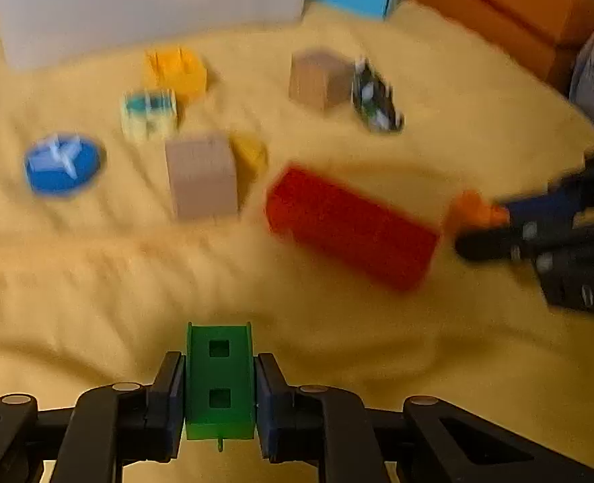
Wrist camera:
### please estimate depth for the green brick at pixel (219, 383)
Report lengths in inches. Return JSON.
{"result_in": 5.2}

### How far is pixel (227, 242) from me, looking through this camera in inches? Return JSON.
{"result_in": 8.5}

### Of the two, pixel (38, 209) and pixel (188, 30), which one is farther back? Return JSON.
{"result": "pixel (188, 30)"}

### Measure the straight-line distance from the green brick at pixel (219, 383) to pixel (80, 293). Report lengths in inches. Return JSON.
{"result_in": 3.4}

